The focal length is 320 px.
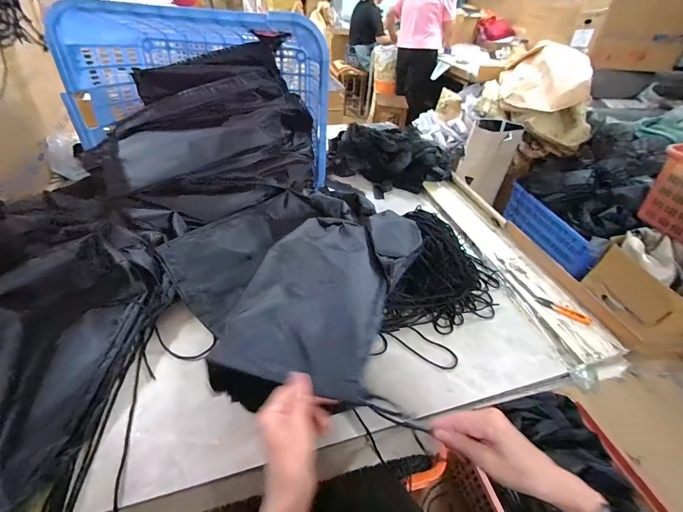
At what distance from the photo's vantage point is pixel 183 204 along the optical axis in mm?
757

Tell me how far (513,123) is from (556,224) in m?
0.630

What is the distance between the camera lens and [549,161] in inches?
71.29

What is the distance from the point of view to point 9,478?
389 mm

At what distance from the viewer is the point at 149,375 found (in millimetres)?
505

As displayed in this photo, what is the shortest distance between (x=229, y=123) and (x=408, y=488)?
96.9cm

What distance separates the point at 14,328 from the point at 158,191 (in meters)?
0.365

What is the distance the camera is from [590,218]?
5.033 feet

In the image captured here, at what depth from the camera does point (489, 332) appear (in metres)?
0.612

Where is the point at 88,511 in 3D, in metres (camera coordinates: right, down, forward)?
(-0.302, 0.305, 0.381)

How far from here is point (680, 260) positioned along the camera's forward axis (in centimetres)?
119.5

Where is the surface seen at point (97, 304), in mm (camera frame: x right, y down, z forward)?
(-446, 89, 584)

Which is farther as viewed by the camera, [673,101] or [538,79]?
[673,101]

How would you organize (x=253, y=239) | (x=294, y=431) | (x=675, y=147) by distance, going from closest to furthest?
1. (x=294, y=431)
2. (x=253, y=239)
3. (x=675, y=147)

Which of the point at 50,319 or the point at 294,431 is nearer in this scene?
the point at 294,431

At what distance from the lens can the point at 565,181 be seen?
1.781 meters

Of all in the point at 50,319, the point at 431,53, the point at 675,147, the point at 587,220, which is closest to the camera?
the point at 50,319

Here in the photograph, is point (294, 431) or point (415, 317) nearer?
point (294, 431)

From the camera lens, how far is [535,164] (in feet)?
6.120

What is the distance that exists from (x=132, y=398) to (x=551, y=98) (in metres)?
2.093

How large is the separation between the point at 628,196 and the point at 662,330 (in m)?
0.632

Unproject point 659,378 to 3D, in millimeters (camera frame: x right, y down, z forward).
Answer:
(1325, 510, 1326)

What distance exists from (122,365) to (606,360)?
82.5 centimetres
